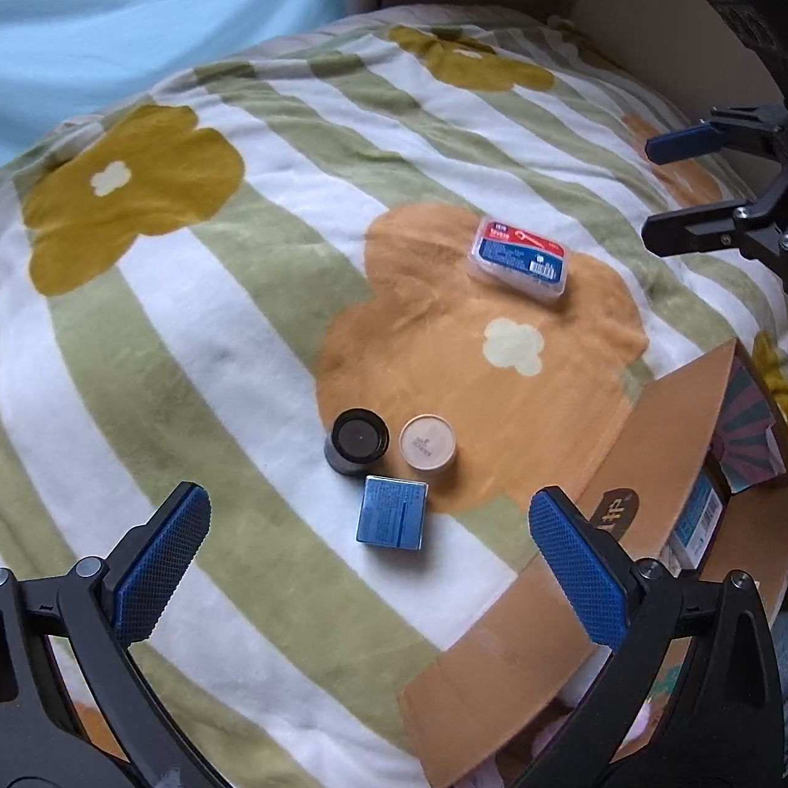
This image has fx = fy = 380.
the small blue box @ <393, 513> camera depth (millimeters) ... 202
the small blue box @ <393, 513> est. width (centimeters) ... 3.5
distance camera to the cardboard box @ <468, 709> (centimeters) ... 13.0
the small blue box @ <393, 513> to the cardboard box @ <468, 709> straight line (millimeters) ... 117
